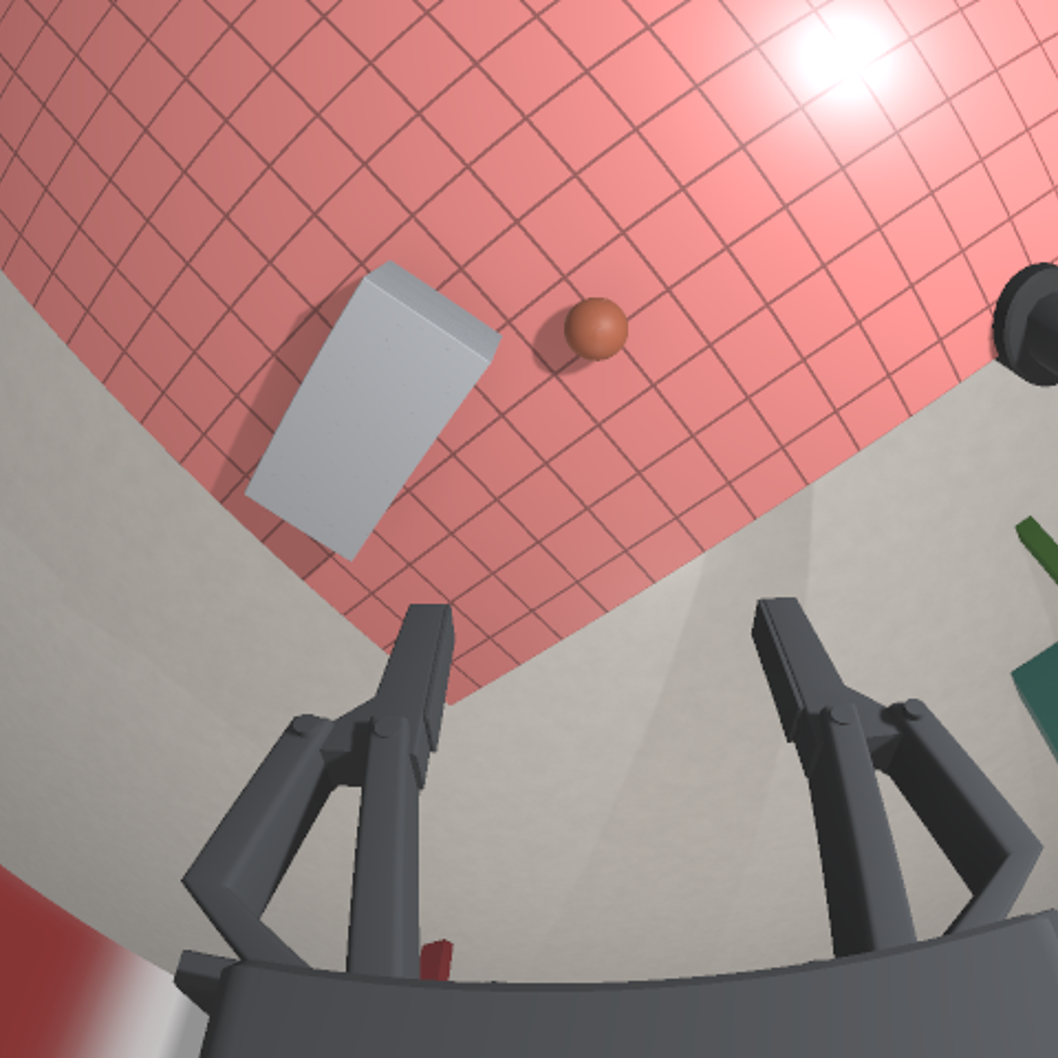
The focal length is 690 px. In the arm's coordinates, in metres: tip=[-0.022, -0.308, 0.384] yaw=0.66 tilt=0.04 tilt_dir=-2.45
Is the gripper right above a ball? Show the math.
Ball: pixel (596, 329)
Where the gripper would land: (593, 310)
Gap right in the picture ~ 0.001 m
Gap up in the picture ~ -0.010 m
Picture right, in the arm's axes = (cos(yaw), sin(yaw)) = (cos(0.66), sin(0.66)) = (0.790, 0.613)
Picture up, in the arm's axes = (-sin(yaw), cos(yaw)) = (-0.613, 0.790)
Move = gap right * picture right + gap up * picture up = 0.001 * (0.790, 0.613) + (-0.010) * (-0.613, 0.790) = (0.007, -0.007) m
New position = tip + move = (-0.022, -0.308) + (0.007, -0.007) = (-0.015, -0.315) m
Distance to move = sqrt(0.007**2 + (-0.007)**2) = 0.010 m
Lined up (within 0.02 m)? 0.010 < 0.02, so yes
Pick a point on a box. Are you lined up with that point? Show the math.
Box: pixel (371, 408)
Where the gripper would land: (593, 310)
Gap right in the picture ~ -0.134 m
Gap up in the picture ~ -0.050 m
Picture right, in the arm's axes = (cos(yaw), sin(yaw)) = (cos(0.66), sin(0.66)) = (0.790, 0.613)
Picture up, in the arm's axes = (-sin(yaw), cos(yaw)) = (-0.613, 0.790)
Move = gap right * picture right + gap up * picture up = -0.134 * (0.790, 0.613) + (-0.050) * (-0.613, 0.790) = (-0.075, -0.122) m
New position = tip + move = (-0.022, -0.308) + (-0.075, -0.122) = (-0.097, -0.430) m
Distance to move = sqrt((-0.075)**2 + (-0.122)**2) = 0.143 m
Lined up (within 0.02 m)? 0.143 >= 0.02, so no
